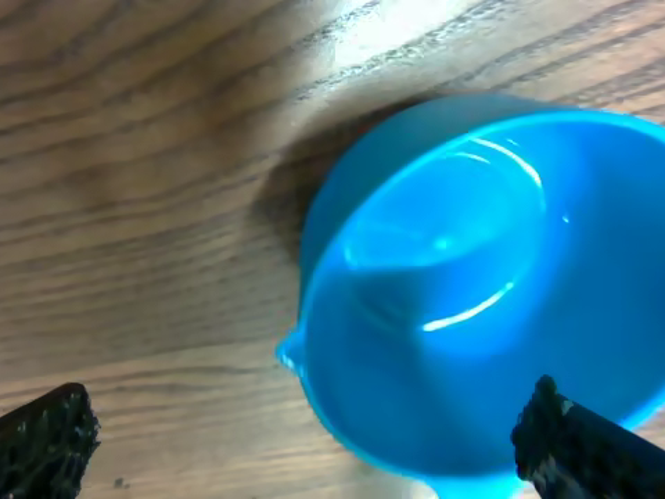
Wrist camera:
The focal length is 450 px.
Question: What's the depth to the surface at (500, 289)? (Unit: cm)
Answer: 13.9 centimeters

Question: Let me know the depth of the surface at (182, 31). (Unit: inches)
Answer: 3.9 inches

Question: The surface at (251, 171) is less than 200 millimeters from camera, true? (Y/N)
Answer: Y

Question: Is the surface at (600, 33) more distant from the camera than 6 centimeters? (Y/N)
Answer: Y

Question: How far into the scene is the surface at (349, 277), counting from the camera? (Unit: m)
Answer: 0.130 meters

